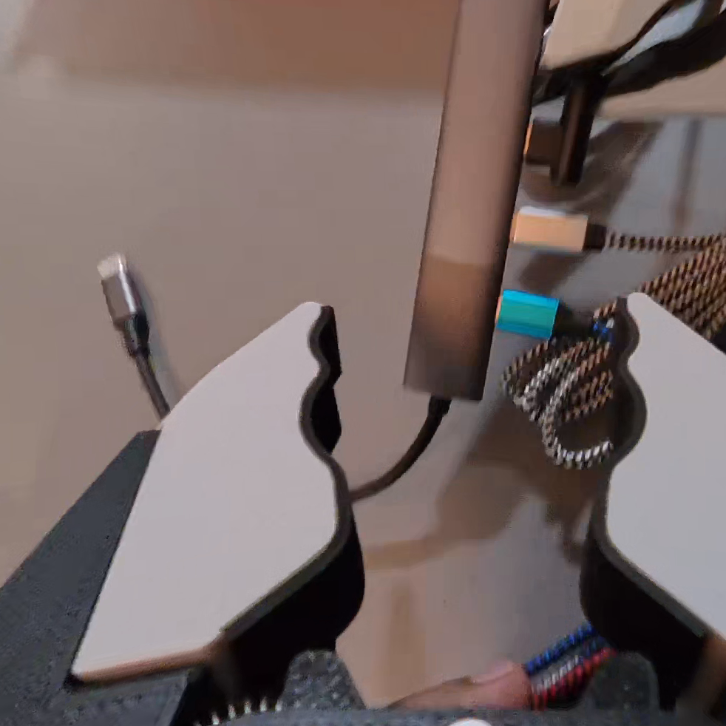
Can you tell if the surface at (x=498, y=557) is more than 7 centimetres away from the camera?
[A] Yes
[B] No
A
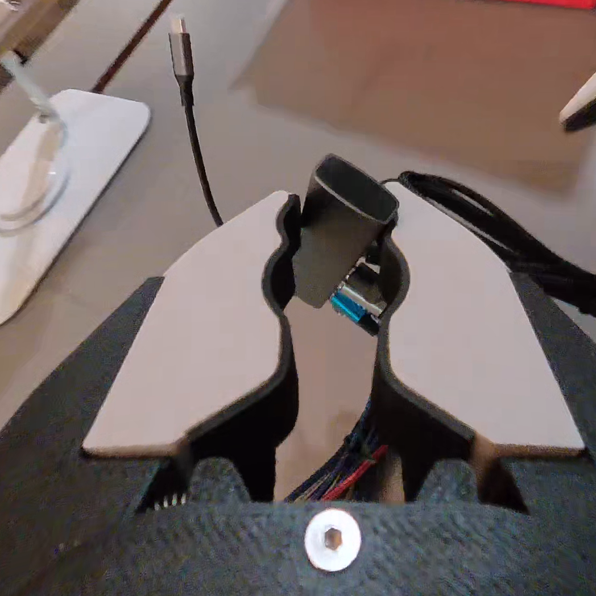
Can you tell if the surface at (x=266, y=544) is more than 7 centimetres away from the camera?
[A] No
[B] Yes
A
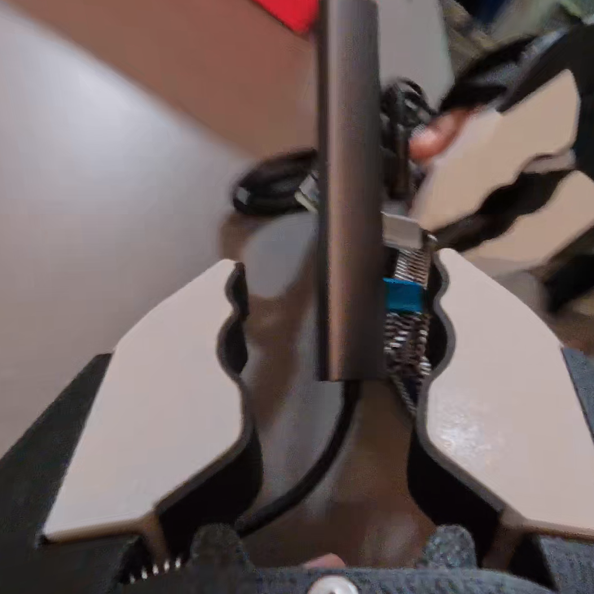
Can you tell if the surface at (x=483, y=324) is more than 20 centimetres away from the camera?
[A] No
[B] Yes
A
